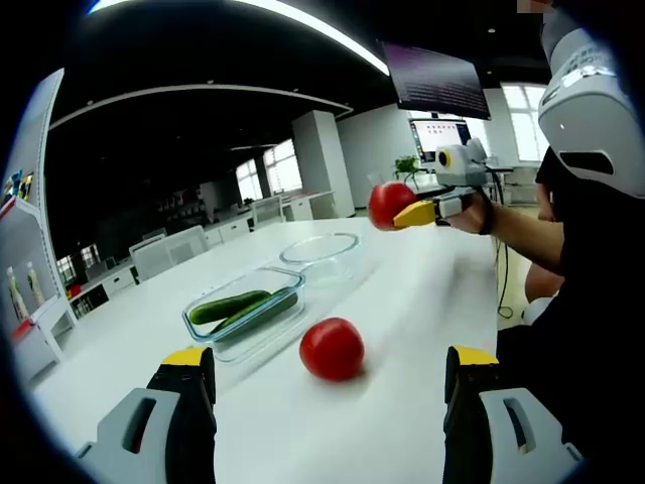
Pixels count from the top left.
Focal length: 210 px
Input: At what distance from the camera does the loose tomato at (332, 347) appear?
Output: 18.1 cm
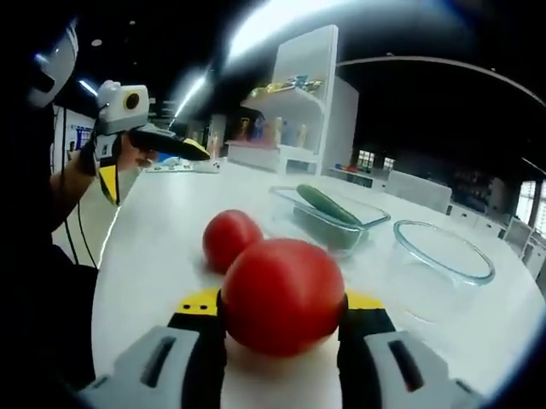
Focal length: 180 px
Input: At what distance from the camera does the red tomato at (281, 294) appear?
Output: 6.8 cm
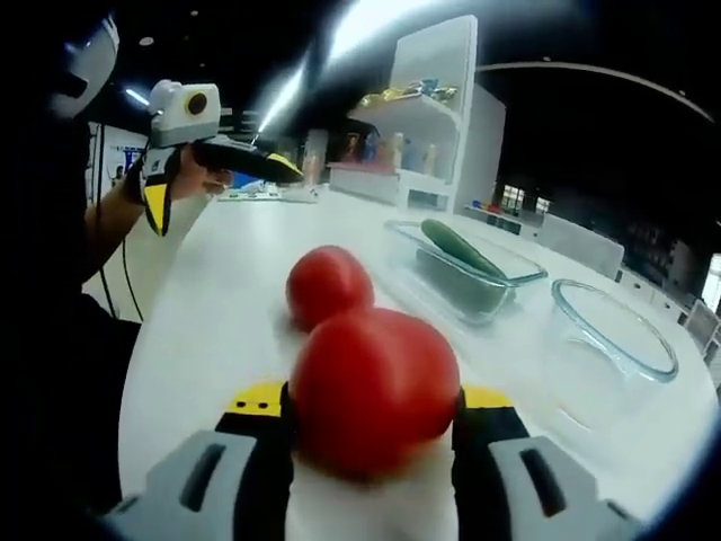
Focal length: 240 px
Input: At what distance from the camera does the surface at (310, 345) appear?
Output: 9.1 cm
